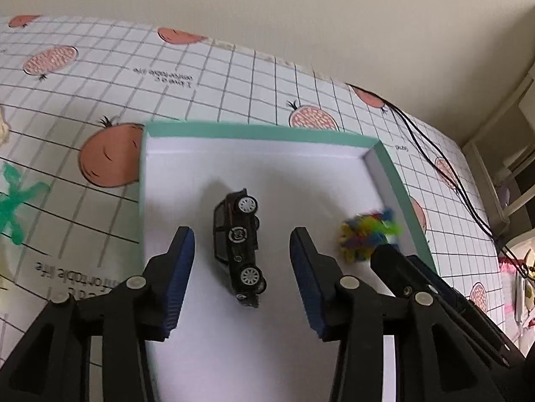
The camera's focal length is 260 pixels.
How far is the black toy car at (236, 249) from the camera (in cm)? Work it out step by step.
Actual span ≈ 2.6 cm
Endpoints: (213, 252), (258, 247)
Apparent span = sqrt((258 - 213)^2 + (252 - 247)^2) = 45 px
Distance = focal length * actual span / apparent span = 260 * 2.6 / 45 = 15.0 cm
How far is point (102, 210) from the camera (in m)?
0.163
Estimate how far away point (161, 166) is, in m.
0.193
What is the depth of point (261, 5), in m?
0.322
